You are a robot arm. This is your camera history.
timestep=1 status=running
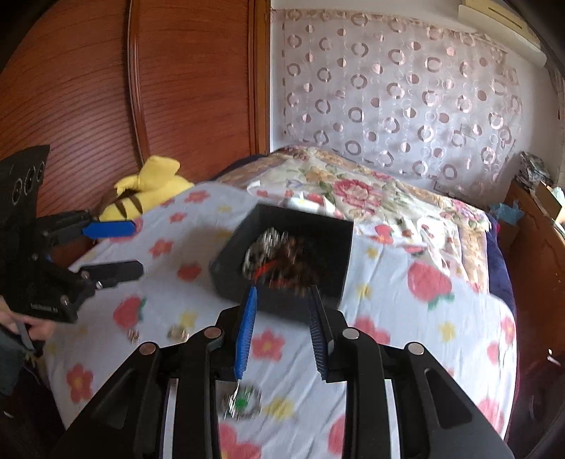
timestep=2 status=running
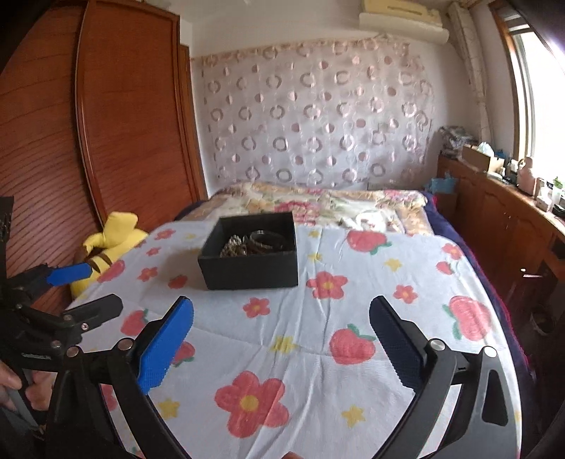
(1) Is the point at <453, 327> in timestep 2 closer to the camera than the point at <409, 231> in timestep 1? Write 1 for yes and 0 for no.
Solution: 1
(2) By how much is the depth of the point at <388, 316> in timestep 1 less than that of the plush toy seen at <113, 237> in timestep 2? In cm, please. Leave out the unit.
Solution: 36.9
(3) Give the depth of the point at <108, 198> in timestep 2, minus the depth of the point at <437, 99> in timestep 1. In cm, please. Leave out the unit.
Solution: -42.7
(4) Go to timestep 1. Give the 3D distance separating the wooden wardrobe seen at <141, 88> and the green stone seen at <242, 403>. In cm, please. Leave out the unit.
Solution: 95.6
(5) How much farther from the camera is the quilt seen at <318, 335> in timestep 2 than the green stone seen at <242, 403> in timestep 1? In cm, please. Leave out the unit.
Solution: 6.9
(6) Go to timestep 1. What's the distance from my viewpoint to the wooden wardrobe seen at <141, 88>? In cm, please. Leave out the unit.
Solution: 54.9
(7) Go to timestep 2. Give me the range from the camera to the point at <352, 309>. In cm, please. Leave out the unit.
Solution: 24.3
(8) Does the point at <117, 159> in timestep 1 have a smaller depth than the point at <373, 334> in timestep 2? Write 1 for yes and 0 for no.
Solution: 0
